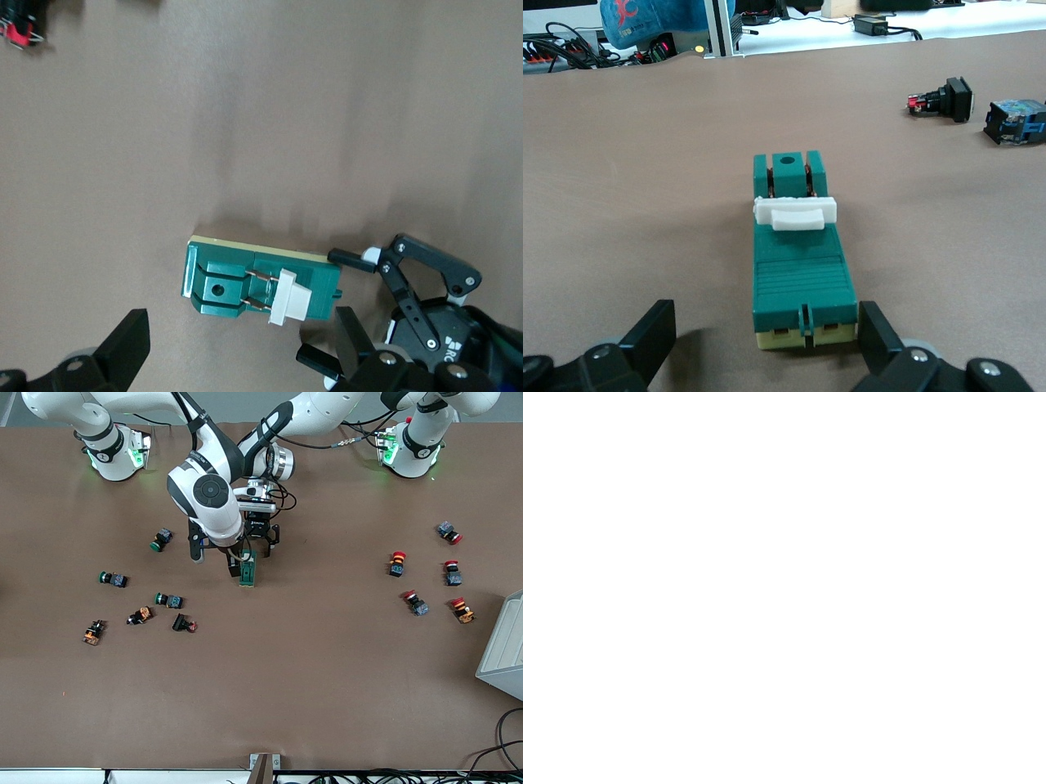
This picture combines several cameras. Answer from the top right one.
### Up or down from the gripper's aim in the wrist cam: how far to the elongated load switch at (803,264)? In cm, please. Return JSON. Count up as positive.
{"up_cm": 3.4}

### Is the gripper more to the left than the elongated load switch at (803,264) is? Return JSON.
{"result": true}

### Estimate the camera's range to the elongated load switch at (803,264). In cm, please. Return JSON.
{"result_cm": 14.5}

